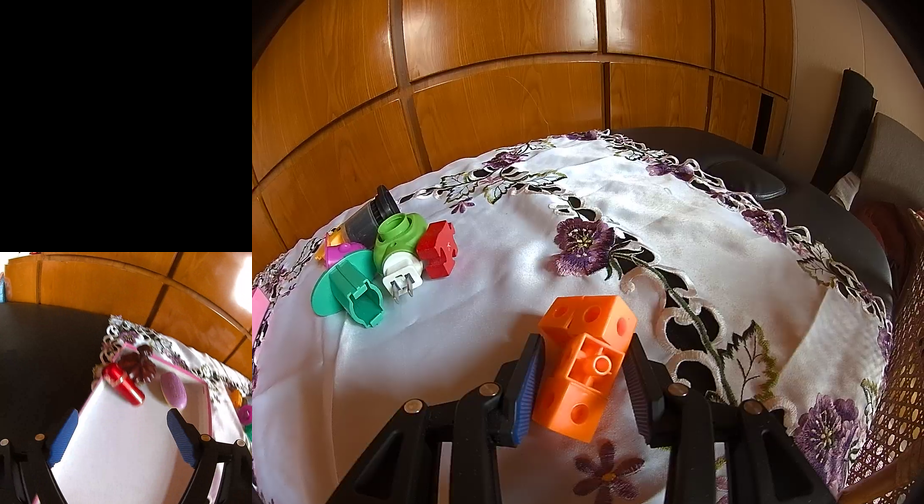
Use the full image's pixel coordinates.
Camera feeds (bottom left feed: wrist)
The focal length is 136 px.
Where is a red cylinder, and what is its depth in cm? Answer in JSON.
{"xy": [123, 385], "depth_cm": 17.5}
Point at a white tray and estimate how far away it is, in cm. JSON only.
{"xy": [123, 439], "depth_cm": 16.0}
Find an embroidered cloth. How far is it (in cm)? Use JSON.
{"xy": [222, 406], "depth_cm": 25.1}
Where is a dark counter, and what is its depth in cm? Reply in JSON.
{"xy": [13, 362], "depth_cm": 18.9}
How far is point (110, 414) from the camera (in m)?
0.18
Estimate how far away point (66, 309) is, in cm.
35.2
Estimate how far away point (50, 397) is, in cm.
17.4
